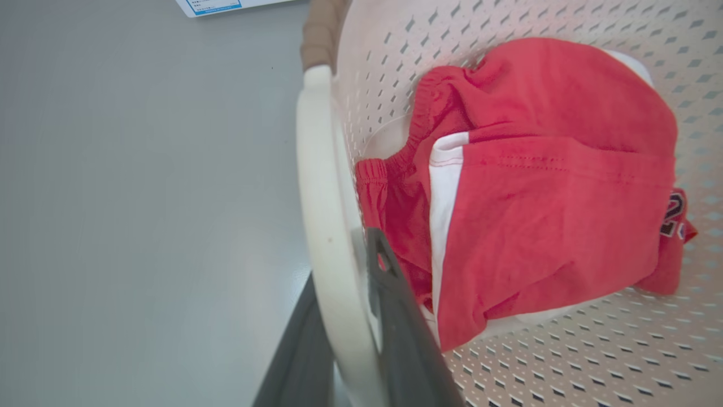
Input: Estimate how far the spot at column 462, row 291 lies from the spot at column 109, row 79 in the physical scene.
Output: 46.8 cm.
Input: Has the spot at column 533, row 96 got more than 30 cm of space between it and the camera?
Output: Nope.
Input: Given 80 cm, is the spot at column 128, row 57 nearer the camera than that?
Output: Yep.
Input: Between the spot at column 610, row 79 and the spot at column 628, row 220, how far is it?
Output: 9.0 cm.
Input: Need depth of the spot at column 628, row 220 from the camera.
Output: 16.0 cm.
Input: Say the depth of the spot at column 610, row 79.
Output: 17.0 cm.
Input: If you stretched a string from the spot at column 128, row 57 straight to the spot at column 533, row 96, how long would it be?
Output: 45.9 cm.
